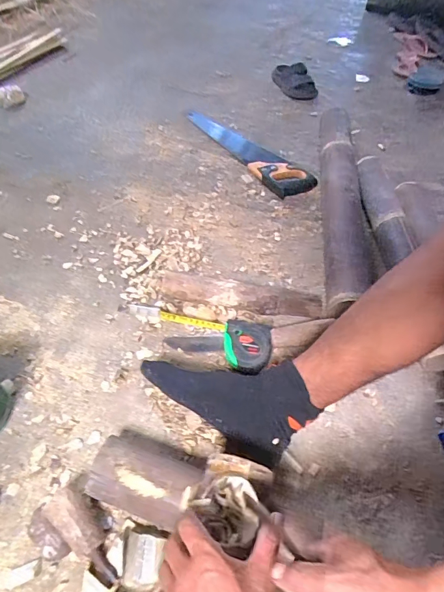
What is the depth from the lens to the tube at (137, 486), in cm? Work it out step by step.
Edges: (89, 469), (181, 512)
True size parallel to the image plane ≈ 13.1 cm
Apparent size = sqrt((181 - 89)^2 + (512 - 469)^2) = 102 px
Focal length ≈ 400 px
Depth = focal length * true size / apparent size = 400 * 13.1 / 102 = 51.4 cm
